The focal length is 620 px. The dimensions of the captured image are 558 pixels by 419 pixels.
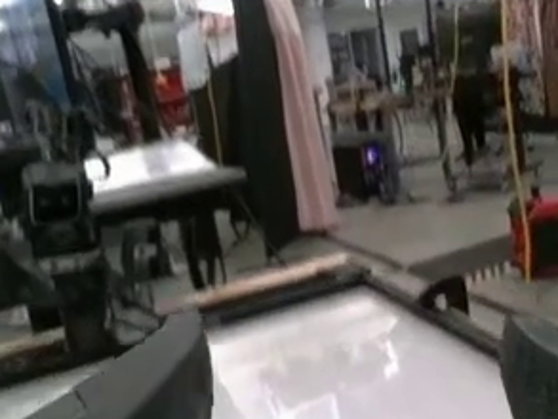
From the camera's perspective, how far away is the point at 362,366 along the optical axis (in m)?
0.612

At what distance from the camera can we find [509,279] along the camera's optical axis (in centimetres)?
290.3

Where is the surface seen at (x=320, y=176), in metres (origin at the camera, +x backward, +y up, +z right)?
(-4.015, 0.213, 0.278)

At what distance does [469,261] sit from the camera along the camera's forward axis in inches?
126.04

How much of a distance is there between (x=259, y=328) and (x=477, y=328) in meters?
0.267

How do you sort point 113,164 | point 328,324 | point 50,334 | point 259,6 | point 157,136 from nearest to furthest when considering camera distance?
point 328,324
point 50,334
point 113,164
point 157,136
point 259,6

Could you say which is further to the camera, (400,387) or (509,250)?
(509,250)

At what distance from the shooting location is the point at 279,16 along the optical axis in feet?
12.014

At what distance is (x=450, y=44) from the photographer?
440.9cm

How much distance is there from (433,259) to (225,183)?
2.395 metres

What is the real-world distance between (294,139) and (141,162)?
2.619 metres

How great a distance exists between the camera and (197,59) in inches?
179.82

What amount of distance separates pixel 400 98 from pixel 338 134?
0.573 m

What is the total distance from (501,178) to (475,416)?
451.2 centimetres

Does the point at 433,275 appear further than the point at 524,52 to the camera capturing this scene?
No

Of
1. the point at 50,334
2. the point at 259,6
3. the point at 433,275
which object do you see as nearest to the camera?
the point at 50,334

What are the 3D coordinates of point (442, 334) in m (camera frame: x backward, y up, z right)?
(-0.644, -0.133, 0.175)

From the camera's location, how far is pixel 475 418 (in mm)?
487

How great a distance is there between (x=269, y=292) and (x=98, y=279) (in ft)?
1.043

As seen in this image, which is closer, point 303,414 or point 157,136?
point 303,414

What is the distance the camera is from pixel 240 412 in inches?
22.43

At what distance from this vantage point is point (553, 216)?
277.3cm

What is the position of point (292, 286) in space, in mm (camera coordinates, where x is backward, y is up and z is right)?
(-864, -109, 20)
